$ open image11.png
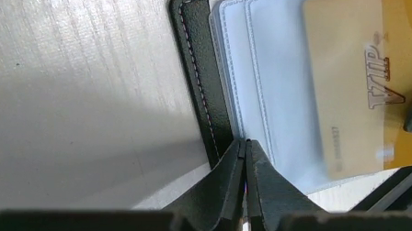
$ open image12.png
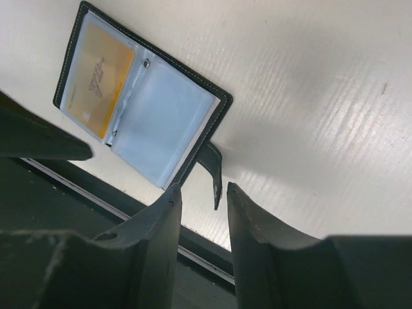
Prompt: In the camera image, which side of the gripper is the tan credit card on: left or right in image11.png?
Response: Right

